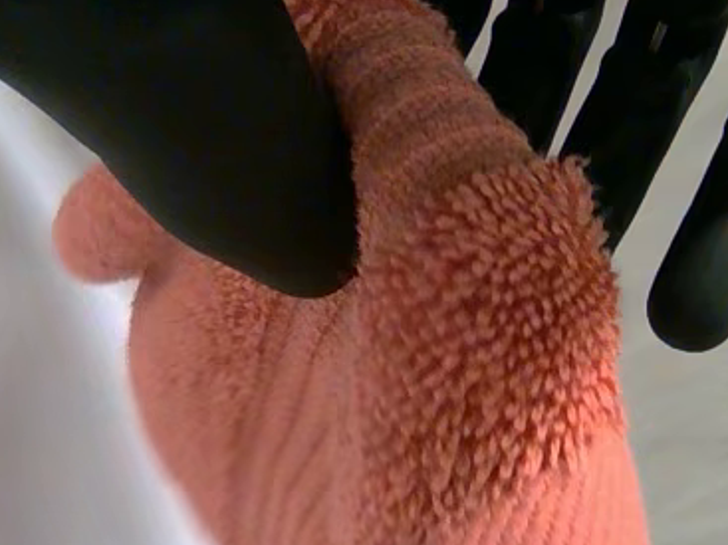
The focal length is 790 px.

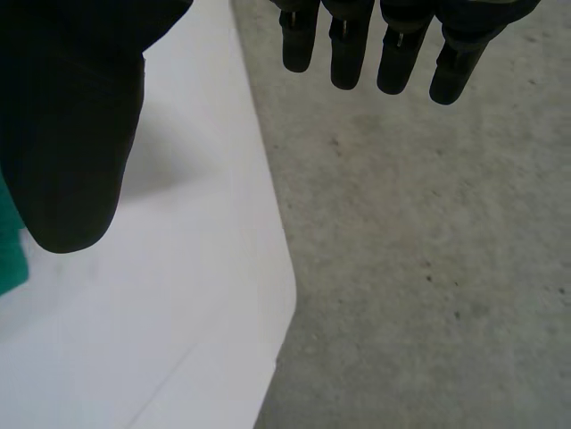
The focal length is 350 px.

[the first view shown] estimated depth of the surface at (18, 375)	452 mm.
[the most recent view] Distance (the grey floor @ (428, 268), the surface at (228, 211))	334 mm.
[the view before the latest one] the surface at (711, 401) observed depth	520 mm.
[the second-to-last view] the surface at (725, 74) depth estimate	568 mm.
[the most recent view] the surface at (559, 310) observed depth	504 mm.
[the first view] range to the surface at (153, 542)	441 mm.
